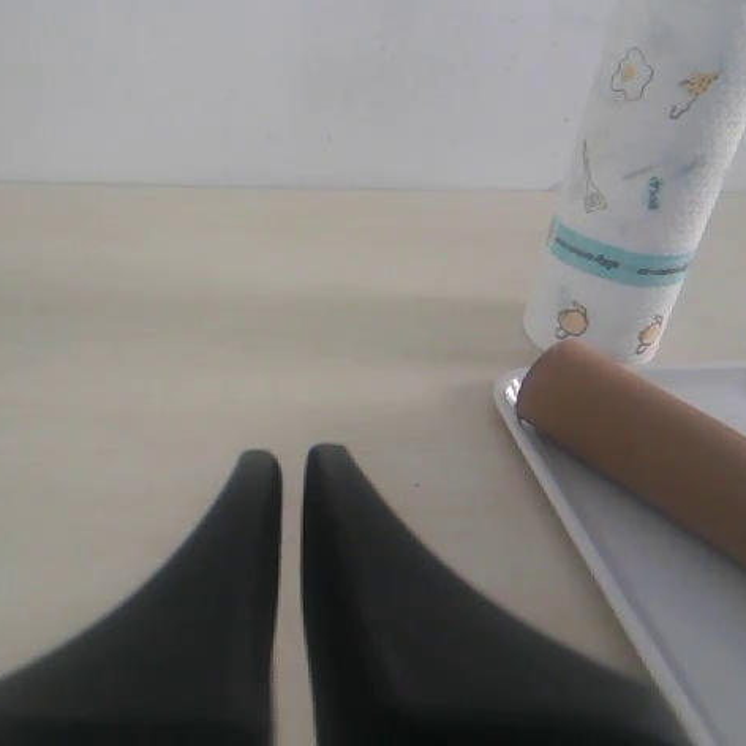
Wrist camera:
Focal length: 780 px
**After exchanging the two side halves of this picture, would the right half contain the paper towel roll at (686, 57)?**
no

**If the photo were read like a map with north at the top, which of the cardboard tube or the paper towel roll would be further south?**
the cardboard tube

